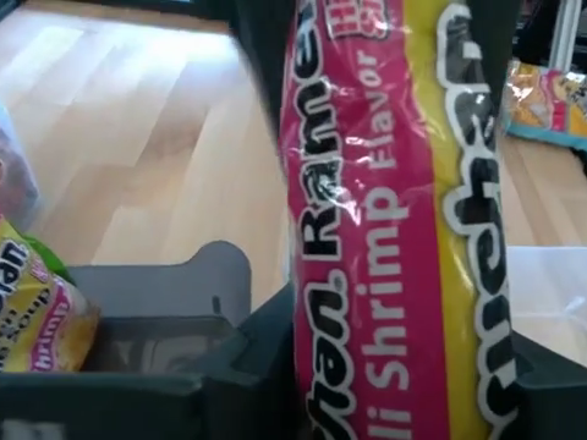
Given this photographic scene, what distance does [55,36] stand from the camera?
0.520 m

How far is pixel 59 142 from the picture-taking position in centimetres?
39.6

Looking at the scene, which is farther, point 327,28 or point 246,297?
point 246,297

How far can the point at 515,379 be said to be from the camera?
0.055 meters

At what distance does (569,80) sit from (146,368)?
55.3 cm

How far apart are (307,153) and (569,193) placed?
44.2 centimetres

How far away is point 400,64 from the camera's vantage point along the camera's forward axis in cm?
6.1

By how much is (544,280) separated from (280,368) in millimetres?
345

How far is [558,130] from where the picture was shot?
0.430 m

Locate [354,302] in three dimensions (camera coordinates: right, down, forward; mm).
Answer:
(9, 13, 60)

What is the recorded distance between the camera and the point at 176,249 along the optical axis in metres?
0.327

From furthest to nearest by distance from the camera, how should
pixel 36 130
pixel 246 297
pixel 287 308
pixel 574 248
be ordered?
pixel 36 130, pixel 574 248, pixel 246 297, pixel 287 308

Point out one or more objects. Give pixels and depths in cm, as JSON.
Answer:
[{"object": "yellow-pink shrimp packet", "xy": [396, 232], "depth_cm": 5.8}]

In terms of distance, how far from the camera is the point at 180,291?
30.4 centimetres

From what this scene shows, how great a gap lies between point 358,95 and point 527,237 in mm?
365

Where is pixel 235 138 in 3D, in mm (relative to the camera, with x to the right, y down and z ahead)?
(-60, -84, 418)

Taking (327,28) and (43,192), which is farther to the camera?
(43,192)

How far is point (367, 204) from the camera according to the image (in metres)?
0.060
